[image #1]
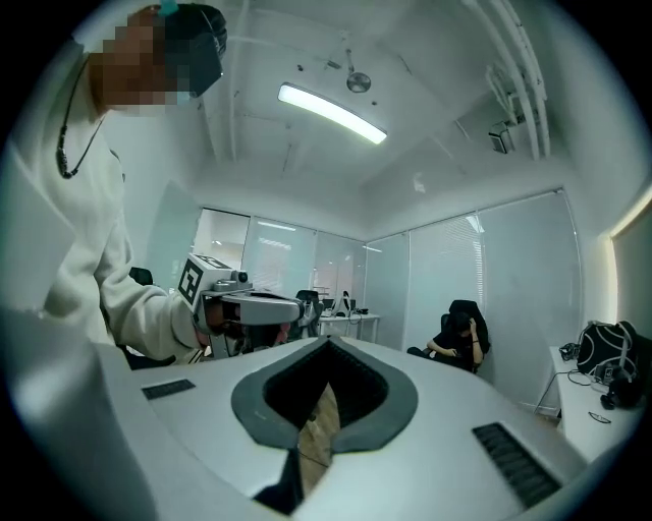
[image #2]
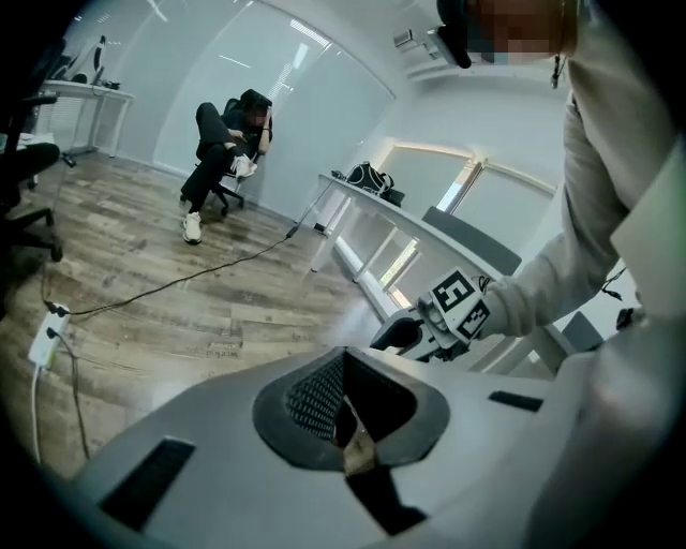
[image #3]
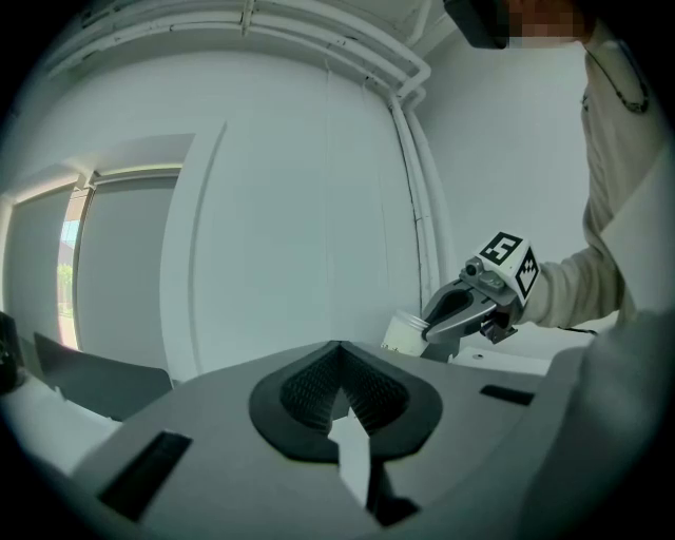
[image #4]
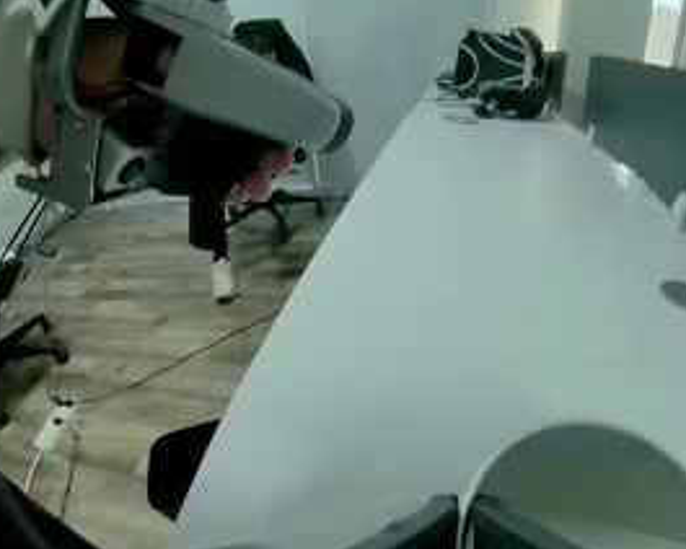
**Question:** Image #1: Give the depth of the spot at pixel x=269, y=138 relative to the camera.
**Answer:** About 2.11 meters.

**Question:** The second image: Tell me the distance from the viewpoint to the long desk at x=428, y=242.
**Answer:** About 0.61 meters.

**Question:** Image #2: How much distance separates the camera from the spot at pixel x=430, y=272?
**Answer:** About 1.34 meters.

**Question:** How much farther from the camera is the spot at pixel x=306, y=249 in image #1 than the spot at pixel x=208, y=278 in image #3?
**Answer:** 2.43 meters.

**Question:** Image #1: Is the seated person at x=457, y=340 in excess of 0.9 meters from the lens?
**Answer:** Yes.

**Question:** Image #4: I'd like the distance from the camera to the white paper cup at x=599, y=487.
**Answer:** About 0.10 meters.

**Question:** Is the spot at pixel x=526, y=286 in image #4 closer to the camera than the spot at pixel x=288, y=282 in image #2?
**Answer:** Yes.

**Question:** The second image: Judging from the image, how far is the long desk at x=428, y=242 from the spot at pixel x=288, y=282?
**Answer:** About 0.87 meters.

